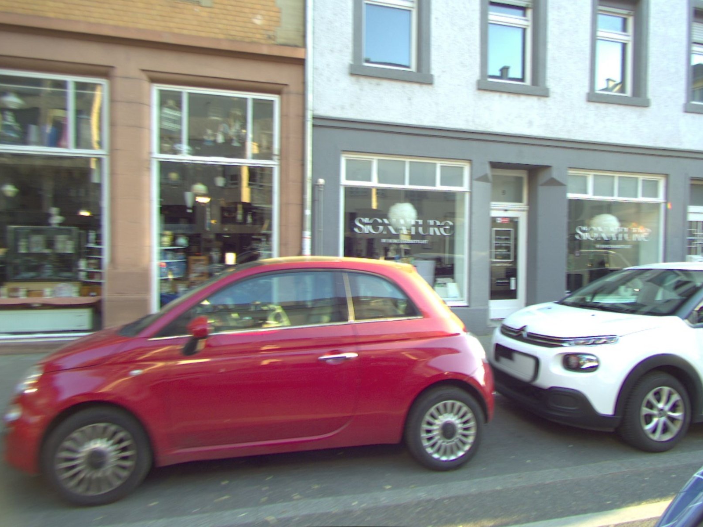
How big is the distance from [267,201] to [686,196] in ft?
27.5

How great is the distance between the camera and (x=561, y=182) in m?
8.19

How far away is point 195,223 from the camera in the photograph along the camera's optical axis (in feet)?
65.4

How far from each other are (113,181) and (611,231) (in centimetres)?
899

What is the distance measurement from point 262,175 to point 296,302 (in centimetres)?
497

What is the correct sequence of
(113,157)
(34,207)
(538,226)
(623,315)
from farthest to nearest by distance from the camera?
(34,207), (538,226), (113,157), (623,315)

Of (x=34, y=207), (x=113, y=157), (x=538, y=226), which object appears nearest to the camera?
(x=113, y=157)

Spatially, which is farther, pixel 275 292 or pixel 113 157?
pixel 113 157

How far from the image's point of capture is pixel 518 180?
28.1 ft

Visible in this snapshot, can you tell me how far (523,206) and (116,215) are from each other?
7183mm

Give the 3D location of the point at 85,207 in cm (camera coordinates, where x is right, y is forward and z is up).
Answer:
(-414, 682, 84)

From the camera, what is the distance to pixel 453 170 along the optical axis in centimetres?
793

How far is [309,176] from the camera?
23.0 feet

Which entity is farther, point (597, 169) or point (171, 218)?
point (171, 218)

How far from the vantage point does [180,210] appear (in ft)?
56.6

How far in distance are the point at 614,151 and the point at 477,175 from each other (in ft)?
9.74

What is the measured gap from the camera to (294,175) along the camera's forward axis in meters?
6.98

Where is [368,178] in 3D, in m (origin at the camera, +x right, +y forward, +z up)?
(0.29, 7.39, 1.40)

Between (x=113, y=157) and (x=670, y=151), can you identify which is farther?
(x=670, y=151)

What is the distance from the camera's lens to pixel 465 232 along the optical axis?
7.98m

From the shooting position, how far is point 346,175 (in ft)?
24.0

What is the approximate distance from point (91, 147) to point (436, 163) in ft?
18.1

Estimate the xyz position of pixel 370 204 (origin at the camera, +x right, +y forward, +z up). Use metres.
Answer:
(0.57, 12.81, 1.66)
